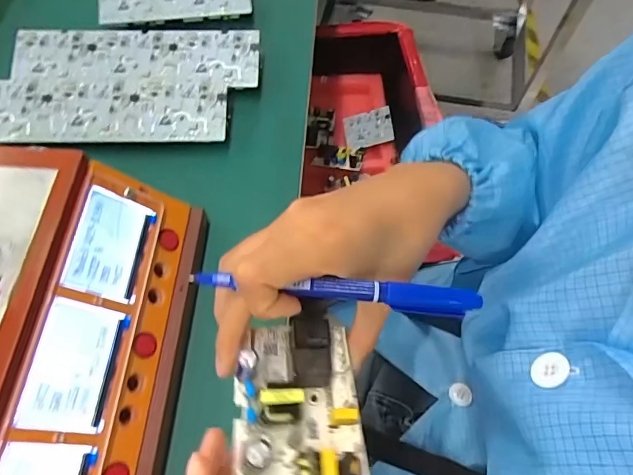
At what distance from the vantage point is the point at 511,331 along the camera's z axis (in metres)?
0.26

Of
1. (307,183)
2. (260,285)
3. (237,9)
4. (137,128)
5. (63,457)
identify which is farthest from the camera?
(307,183)

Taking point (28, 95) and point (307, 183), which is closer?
point (28, 95)

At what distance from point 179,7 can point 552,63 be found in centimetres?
116.1

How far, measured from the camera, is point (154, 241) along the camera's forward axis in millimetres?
323

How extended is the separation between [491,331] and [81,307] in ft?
0.86

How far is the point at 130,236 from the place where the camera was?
0.31 m

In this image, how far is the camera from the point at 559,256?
26.1 centimetres

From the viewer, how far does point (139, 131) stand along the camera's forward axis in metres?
0.40

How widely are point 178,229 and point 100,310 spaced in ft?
0.28

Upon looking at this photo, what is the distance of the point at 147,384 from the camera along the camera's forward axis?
0.966 feet

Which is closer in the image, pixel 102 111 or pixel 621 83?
pixel 621 83

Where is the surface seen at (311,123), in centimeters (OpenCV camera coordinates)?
(-0.8, -19.8, 76.2)

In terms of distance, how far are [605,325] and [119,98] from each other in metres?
0.41

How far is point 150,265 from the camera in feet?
1.04

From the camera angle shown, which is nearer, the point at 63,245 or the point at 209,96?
the point at 63,245

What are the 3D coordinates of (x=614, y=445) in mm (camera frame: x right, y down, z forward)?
(123, 86, 181)

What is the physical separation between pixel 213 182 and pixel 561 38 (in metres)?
1.16

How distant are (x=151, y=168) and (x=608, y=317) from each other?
362 millimetres

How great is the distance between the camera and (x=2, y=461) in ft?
0.74

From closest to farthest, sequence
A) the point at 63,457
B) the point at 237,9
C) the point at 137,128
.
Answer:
the point at 63,457 < the point at 137,128 < the point at 237,9

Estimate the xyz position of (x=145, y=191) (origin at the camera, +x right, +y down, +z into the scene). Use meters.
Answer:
(-0.128, -0.034, 0.327)

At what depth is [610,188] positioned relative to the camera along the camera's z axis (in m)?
0.24
